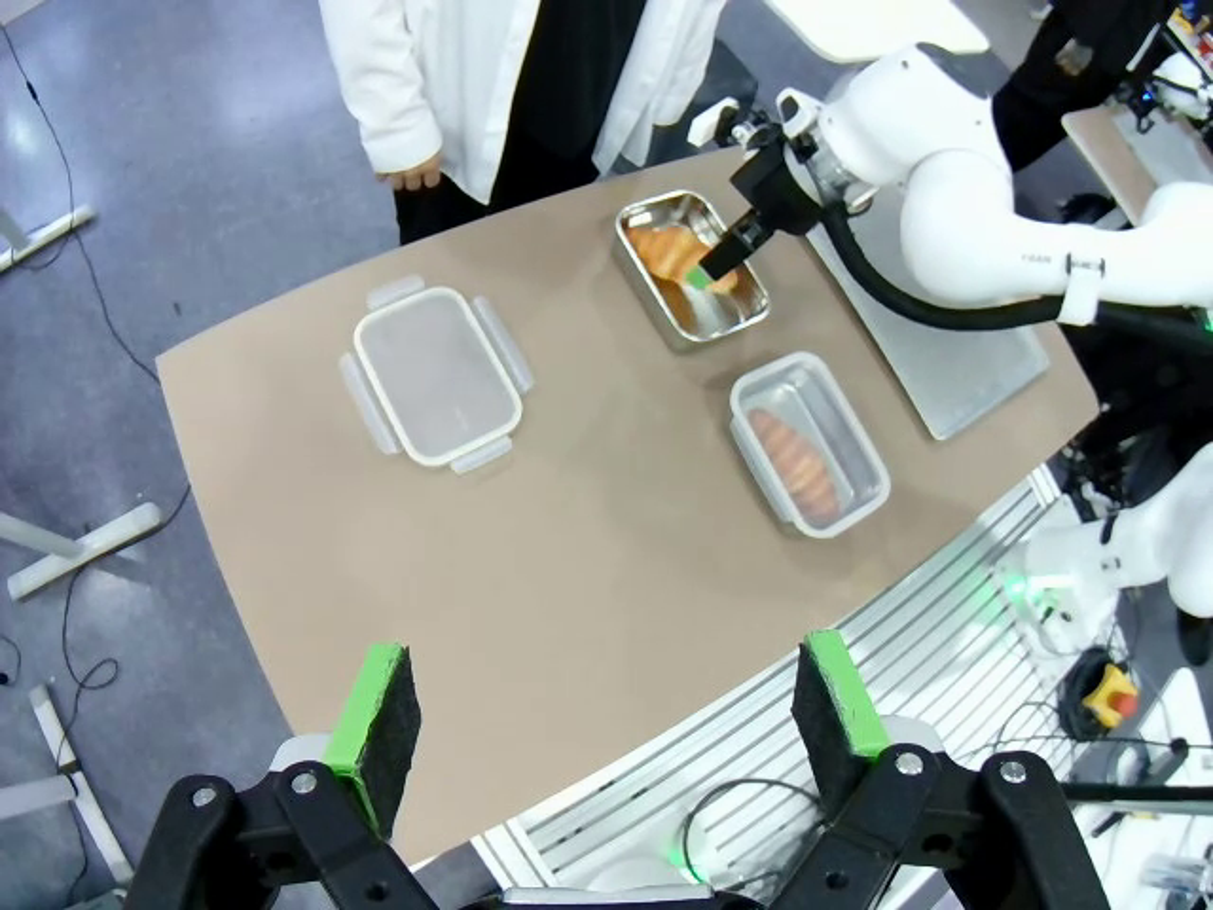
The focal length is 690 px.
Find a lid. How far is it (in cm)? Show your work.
Pixel: (440, 380)
Edge pixels: (379, 403), (491, 347)
Apparent span = sqrt((491 - 379)^2 + (403 - 347)^2) = 125 px
True span ≈ 13.2 cm
Depth = focal length * true span / apparent span = 690 * 13.2 / 125 = 72.9 cm
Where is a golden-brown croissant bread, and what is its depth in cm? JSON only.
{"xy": [798, 463], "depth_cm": 72.7}
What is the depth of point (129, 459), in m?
1.39
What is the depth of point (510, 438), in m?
0.70
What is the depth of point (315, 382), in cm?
67.5
